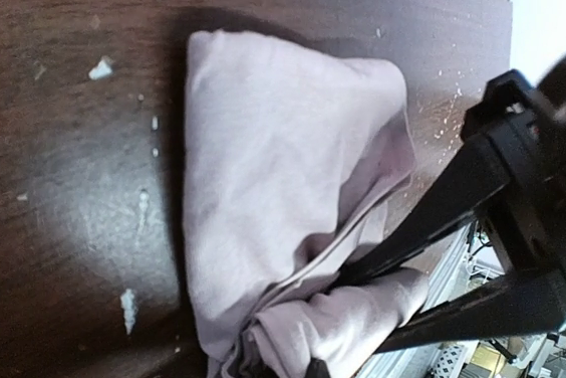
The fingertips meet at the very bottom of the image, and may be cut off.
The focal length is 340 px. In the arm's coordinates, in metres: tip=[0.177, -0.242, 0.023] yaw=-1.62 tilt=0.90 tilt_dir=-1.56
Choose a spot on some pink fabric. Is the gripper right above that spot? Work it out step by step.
Pink fabric: at (298, 143)
Spot straight below the gripper: (250, 344)
Error right in the picture ≈ 0.012 m
Error up in the picture ≈ 0.066 m
Picture right, in the arm's axes = (cos(yaw), sin(yaw)) = (cos(-1.62), sin(-1.62)) = (-0.049, -0.999)
Picture up, in the arm's axes = (-sin(yaw), cos(yaw)) = (0.999, -0.049)
Move = error right × picture right + error up × picture up = 0.012 × (-0.049, -0.999) + 0.066 × (0.999, -0.049) = (0.065, -0.015) m
Goal = tip + move = (0.177, -0.242) + (0.065, -0.015) = (0.242, -0.257) m
Distance to move = √(0.065² + (-0.015)²) = 0.067 m
Lined up (within 0.02 m)? 0.067 ≥ 0.02, so no
